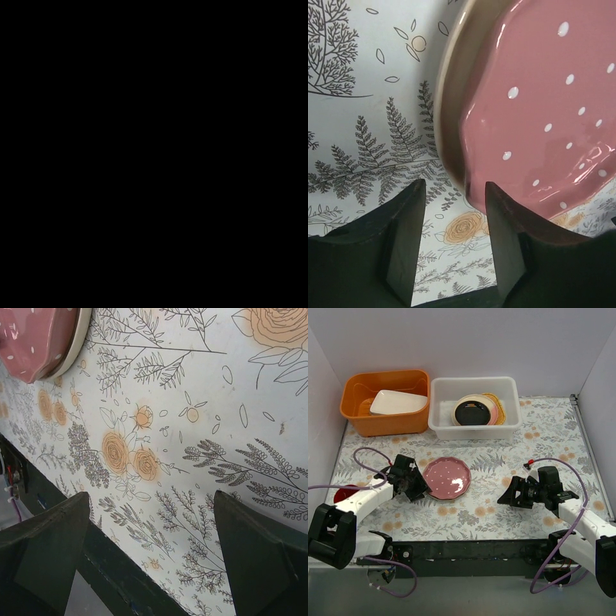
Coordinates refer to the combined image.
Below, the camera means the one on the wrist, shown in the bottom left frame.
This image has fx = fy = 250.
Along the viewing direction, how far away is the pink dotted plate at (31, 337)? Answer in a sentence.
The pink dotted plate at (31, 337) lies at roughly 25.6 cm from the camera.
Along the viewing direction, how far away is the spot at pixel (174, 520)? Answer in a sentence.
The spot at pixel (174, 520) lies at roughly 20.1 cm from the camera.
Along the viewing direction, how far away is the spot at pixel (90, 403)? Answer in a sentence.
The spot at pixel (90, 403) lies at roughly 24.4 cm from the camera.
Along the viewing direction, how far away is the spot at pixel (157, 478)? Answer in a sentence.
The spot at pixel (157, 478) lies at roughly 20.2 cm from the camera.
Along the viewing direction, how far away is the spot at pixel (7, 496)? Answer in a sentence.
The spot at pixel (7, 496) lies at roughly 61.0 cm from the camera.
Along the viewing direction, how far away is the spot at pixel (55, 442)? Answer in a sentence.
The spot at pixel (55, 442) lies at roughly 32.3 cm from the camera.
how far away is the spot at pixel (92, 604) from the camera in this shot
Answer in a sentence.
Seen from the camera, the spot at pixel (92, 604) lies at a depth of 37.5 cm.
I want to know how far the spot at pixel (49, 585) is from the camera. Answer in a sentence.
The z-distance from the camera to the spot at pixel (49, 585) is 9.2 cm.
